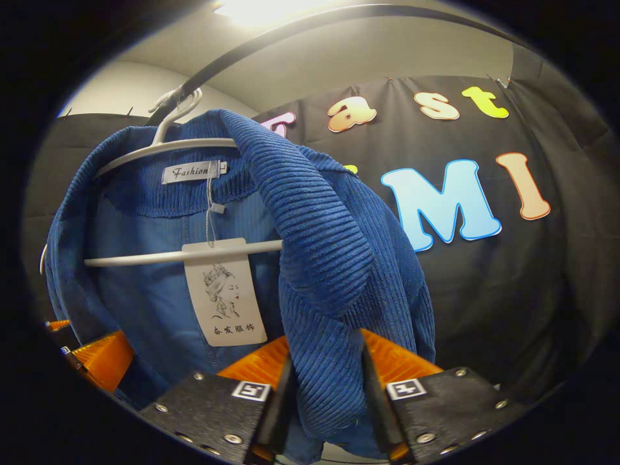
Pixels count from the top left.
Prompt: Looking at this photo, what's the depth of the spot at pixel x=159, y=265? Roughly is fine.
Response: 6 in

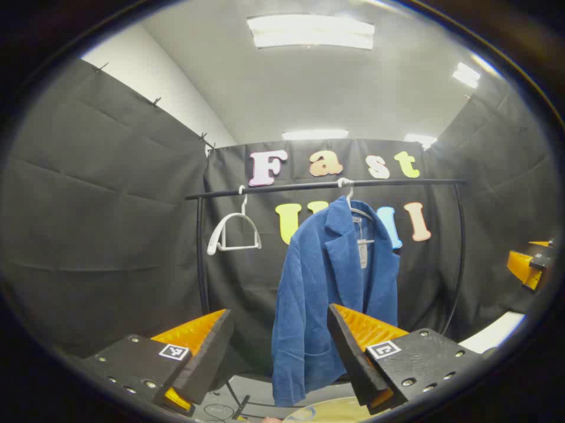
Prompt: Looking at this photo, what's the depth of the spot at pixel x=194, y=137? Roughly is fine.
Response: 50 in

